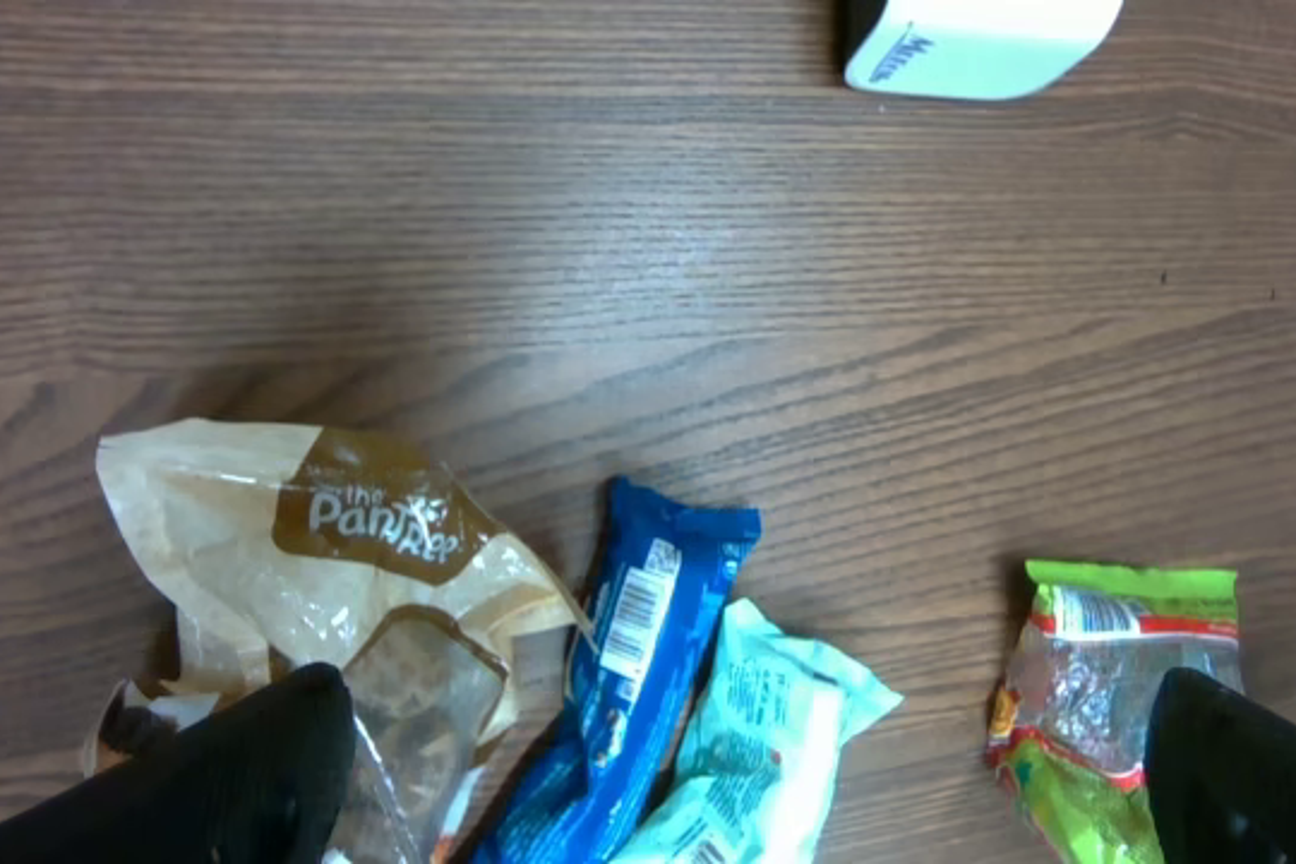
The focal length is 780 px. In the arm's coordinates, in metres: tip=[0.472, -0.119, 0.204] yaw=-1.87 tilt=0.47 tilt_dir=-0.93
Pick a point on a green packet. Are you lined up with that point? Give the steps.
Green packet: pixel (793, 697)
Spot straight below the gripper: (578, 478)
Offset right in the picture ~ 0.074 m
Offset up in the picture ~ -0.079 m
Picture right, in the arm's axes = (cos(yaw), sin(yaw)) = (cos(-1.87), sin(-1.87)) = (-0.295, -0.956)
Picture up, in the arm's axes = (-sin(yaw), cos(yaw)) = (0.956, -0.295)
Move = offset right * picture right + offset up * picture up = 0.074 * (-0.295, -0.956) + (-0.079) * (0.956, -0.295) = (-0.097, -0.047) m
Target = tip + move = (0.472, -0.119) + (-0.097, -0.047) = (0.375, -0.166) m
Distance to move = sqrt((-0.097)**2 + (-0.047)**2) = 0.108 m
Lined up (within 0.02 m)? 0.108 >= 0.02, so no
